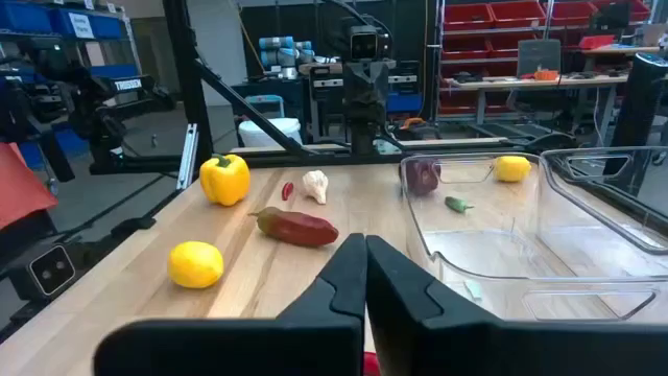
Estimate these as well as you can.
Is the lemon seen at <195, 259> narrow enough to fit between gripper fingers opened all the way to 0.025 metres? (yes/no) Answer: no
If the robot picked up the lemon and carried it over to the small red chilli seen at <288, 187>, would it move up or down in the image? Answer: up
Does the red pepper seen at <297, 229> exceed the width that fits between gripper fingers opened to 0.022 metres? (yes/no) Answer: yes
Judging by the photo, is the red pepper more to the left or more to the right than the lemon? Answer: right
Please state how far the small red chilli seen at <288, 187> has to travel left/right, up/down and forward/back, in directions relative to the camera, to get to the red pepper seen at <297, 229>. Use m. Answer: 0.037 metres right / 0.057 metres down / 0.179 metres back
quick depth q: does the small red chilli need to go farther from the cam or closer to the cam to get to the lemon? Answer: closer
